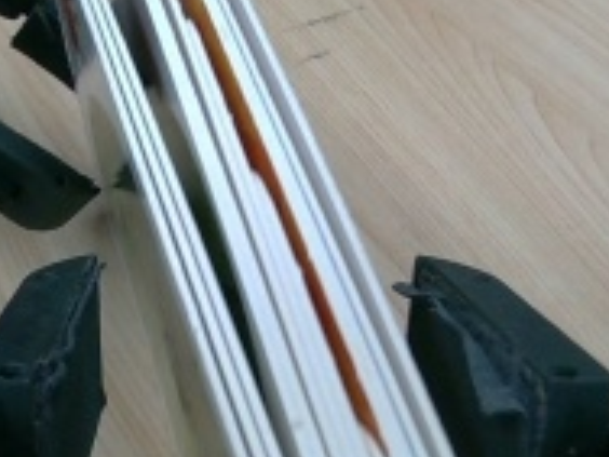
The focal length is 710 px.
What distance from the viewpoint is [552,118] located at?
295 mm

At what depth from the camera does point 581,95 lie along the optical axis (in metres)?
0.305

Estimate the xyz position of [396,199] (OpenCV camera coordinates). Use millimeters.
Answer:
(32, -10, 261)

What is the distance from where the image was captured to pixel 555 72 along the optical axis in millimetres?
313

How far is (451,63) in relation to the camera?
31.1cm

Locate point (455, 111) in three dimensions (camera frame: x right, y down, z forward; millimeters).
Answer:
(57, -45, 292)

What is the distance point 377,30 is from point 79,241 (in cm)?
16.5

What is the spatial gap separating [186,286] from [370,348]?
0.022 metres

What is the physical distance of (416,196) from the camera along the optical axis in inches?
10.33

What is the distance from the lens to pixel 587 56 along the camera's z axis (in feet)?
1.055

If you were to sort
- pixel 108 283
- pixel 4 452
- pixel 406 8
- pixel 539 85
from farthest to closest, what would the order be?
pixel 406 8
pixel 539 85
pixel 108 283
pixel 4 452

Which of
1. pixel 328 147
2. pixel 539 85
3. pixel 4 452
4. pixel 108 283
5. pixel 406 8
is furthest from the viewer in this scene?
pixel 406 8

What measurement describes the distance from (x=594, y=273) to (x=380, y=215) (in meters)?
0.072

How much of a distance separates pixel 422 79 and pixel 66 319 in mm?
246

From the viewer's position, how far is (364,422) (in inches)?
2.90

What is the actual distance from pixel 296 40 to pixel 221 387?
25.7 centimetres

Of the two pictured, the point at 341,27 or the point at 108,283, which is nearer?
the point at 108,283

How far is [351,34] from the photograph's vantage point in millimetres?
318

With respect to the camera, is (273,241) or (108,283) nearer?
(273,241)

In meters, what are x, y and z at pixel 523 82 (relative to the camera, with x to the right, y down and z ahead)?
(0.087, -0.059, 0.307)

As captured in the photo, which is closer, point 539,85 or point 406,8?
point 539,85

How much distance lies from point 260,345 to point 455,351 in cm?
2.6

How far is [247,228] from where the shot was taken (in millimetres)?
84
